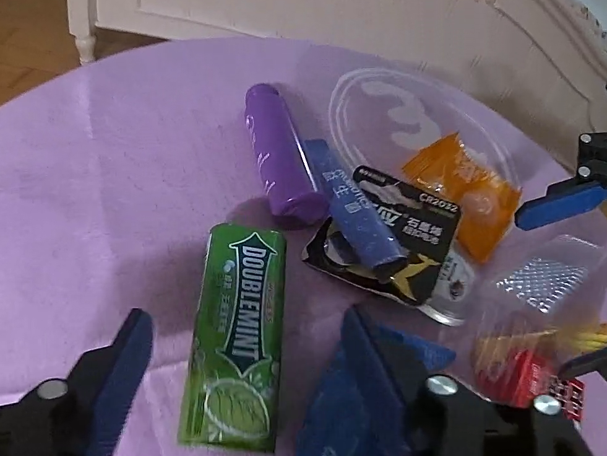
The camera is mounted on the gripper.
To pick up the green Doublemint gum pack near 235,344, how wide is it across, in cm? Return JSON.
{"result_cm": 2.9}
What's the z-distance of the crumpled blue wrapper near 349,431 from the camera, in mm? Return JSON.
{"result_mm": 104}
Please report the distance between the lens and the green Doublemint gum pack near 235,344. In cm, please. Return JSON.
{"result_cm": 11.8}
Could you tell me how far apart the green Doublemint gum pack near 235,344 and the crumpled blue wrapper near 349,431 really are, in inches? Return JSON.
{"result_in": 1.8}
